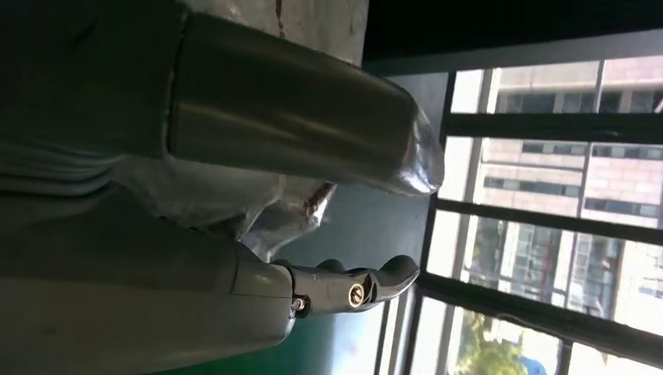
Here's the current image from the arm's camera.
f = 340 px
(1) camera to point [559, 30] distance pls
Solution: Depth: 7.3 inches.
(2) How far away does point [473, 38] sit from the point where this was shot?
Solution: About 8.2 inches.
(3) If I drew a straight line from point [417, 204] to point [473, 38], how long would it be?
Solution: Close to 13.7 inches.
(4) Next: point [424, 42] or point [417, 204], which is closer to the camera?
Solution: The nearer one is point [424, 42].
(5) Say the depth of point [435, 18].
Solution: Around 8.8 inches.
